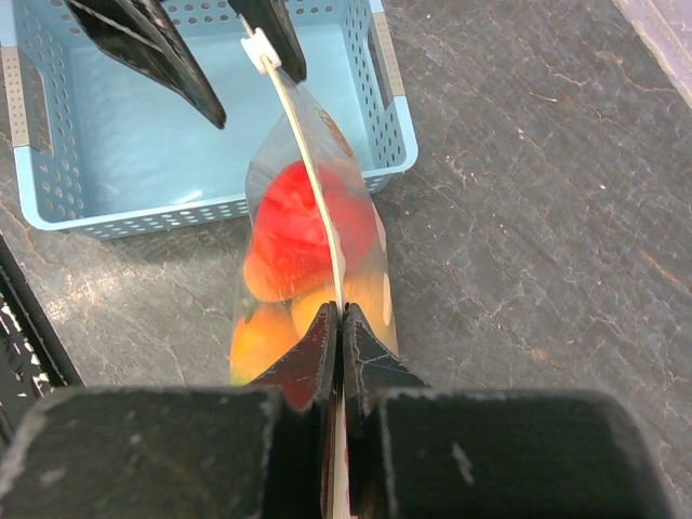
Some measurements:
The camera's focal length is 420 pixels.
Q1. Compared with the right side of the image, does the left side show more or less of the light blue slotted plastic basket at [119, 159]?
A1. more

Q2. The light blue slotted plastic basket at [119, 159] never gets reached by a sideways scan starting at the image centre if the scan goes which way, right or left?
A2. right

